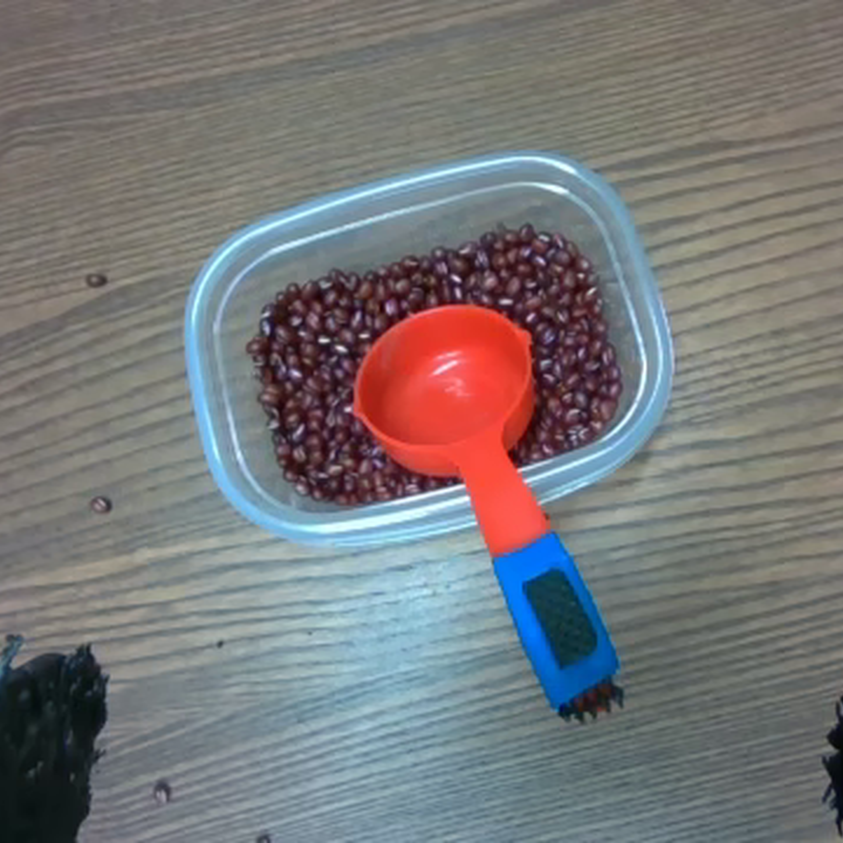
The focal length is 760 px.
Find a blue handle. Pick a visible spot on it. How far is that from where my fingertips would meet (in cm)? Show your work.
Where the fingertips would meet: at (477, 697), depth ~ 9.5 cm
Blue handle: at (565, 635), depth ~ 20.6 cm
Ahead = object depth - fingertip depth = 20.6 - 9.5 = 11.1 cm
Right of the fingertips ~ 2.4 cm
Down from the fingertips ~ 2.4 cm
Total distance = sqrt(ahead**2 + right**2 + down**2) = sqrt(11.1**2 + 2.4**2 + 2.4**2) = 11.6 cm
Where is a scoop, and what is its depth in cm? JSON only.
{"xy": [446, 394], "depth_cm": 29.2}
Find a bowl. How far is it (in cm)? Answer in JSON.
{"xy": [403, 214], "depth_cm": 27.1}
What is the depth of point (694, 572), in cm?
30.4
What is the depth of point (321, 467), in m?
0.29
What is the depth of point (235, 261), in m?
0.26
